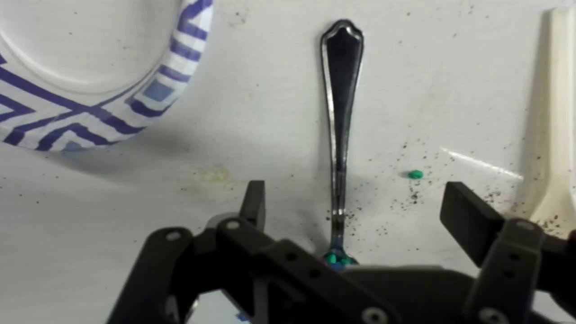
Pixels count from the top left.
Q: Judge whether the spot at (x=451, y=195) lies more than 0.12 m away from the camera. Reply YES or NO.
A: YES
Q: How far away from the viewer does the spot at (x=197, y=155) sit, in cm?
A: 18.8 cm
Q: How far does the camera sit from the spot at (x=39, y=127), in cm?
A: 15.1 cm
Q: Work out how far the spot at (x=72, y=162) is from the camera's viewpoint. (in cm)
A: 19.3 cm
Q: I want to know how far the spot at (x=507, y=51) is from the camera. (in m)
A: 0.166 m
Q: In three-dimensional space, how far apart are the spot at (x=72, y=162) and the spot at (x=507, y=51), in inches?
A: 9.6 in
